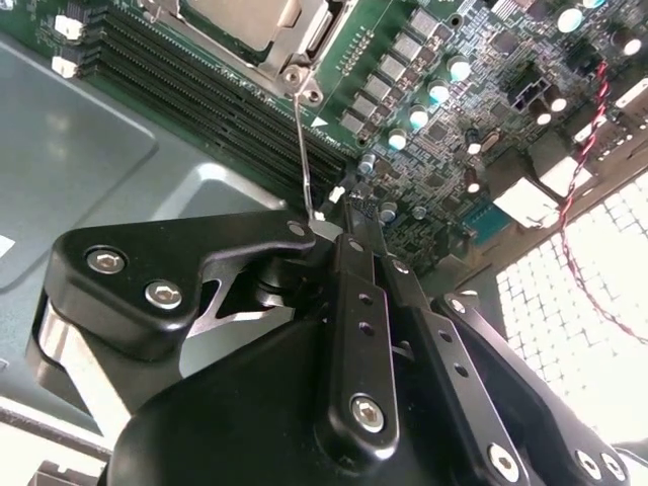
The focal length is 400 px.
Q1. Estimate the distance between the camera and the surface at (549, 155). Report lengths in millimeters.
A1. 170 mm

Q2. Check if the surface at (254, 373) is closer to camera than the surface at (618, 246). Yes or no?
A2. yes

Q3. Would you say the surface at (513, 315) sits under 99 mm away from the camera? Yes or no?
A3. no

